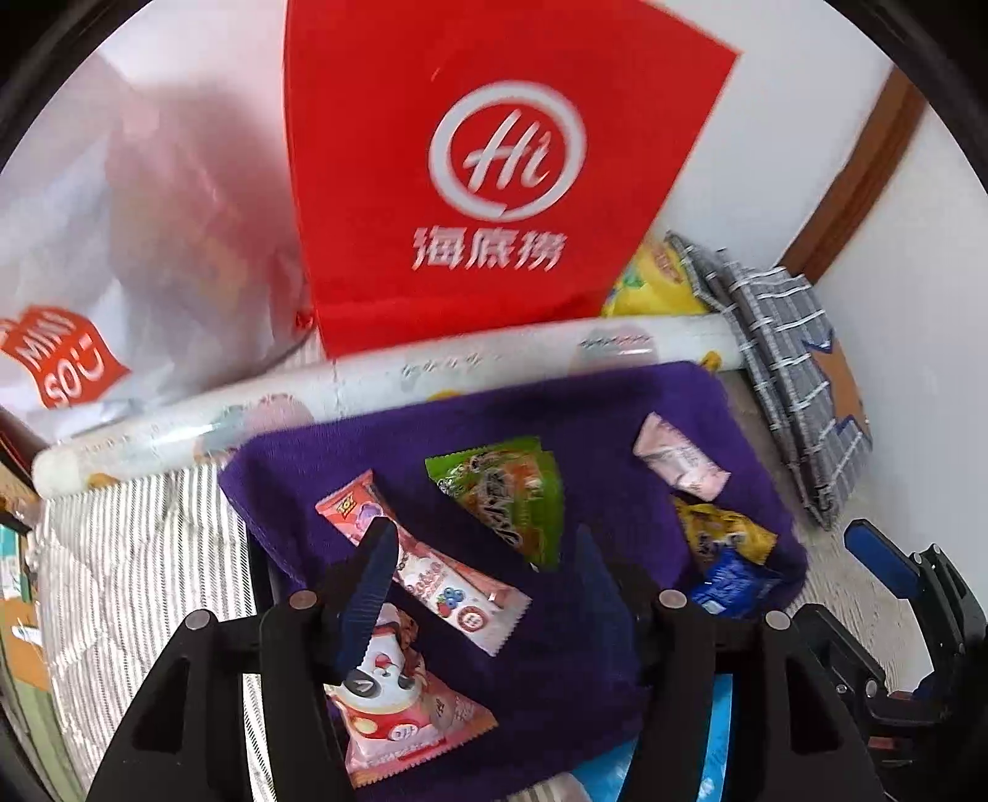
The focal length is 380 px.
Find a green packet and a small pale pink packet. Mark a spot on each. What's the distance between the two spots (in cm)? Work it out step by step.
Green packet: at (507, 494), depth ≈ 17.9 cm
Small pale pink packet: at (680, 460), depth ≈ 23.9 cm
Offset across the image ≈ 12.5 cm
Depth offset = 23.9 - 17.9 = 6.0 cm
Total distance = √(offset across the image² + depth offset²) = √(12.5² + 6.0²) = 13.9 cm
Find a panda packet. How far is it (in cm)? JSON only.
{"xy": [396, 710], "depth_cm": 11.0}
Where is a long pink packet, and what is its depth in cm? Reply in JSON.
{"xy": [433, 571], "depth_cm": 16.5}
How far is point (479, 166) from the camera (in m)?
0.16
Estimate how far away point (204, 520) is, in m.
0.18
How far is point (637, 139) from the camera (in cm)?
15.6
